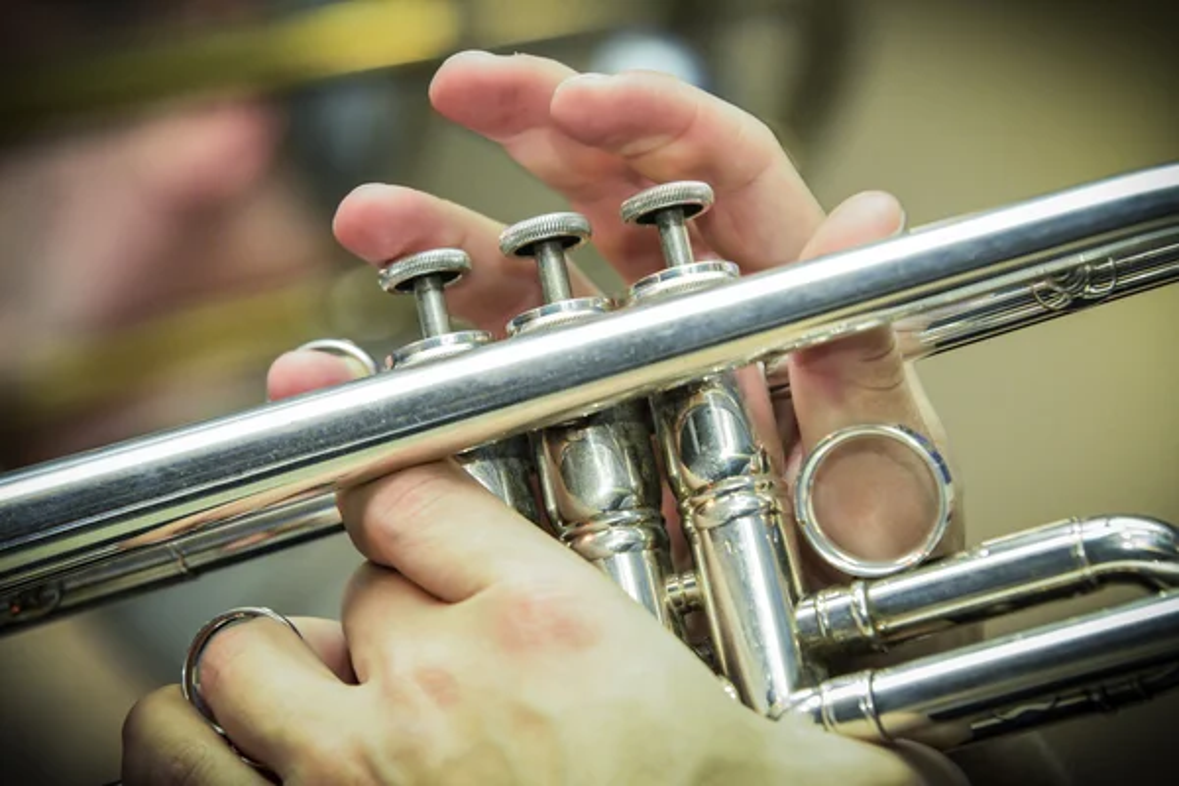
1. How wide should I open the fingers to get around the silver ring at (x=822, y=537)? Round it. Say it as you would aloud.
Three centimetres
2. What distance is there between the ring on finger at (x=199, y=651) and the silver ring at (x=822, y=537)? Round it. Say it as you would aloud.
Eleven centimetres
